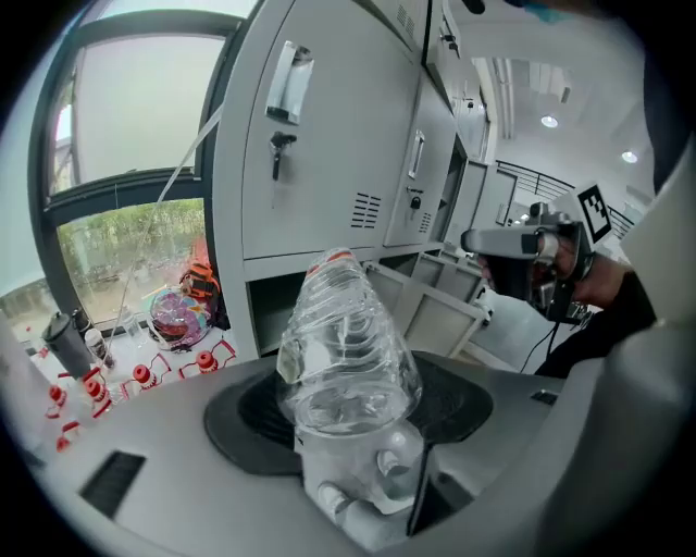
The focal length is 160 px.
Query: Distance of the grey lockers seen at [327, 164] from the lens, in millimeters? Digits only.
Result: 200
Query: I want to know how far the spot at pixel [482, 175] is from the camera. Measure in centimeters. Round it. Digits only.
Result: 56
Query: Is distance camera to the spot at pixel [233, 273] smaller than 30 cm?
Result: Yes
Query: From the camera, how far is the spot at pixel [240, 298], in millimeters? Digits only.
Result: 200
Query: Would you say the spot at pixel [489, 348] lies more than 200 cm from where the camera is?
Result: No
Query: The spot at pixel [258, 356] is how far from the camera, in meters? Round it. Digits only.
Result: 0.26
